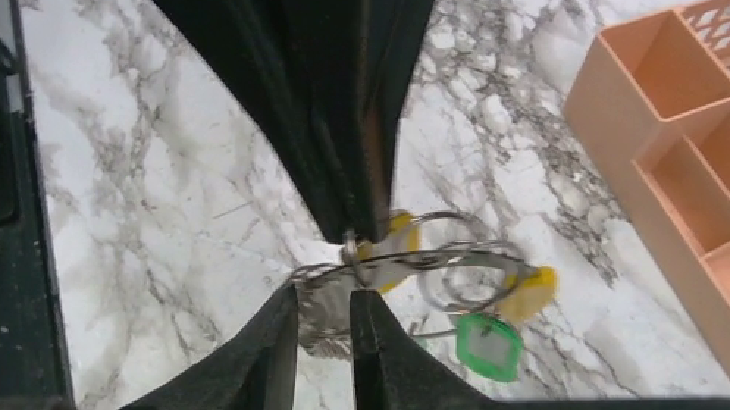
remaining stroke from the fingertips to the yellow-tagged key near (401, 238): 1.8 cm
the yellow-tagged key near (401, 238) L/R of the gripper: right
